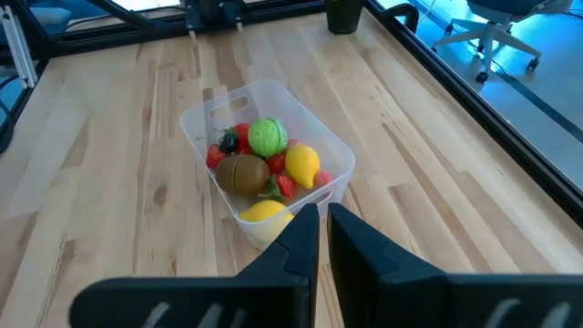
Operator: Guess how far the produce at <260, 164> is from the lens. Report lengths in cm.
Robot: approx. 35.9 centimeters
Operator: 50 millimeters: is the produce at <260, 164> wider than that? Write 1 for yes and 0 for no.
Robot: 1
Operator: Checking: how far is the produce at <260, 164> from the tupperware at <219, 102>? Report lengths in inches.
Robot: approx. 4.0 inches
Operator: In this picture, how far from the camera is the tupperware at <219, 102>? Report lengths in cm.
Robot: approx. 38.6 centimeters
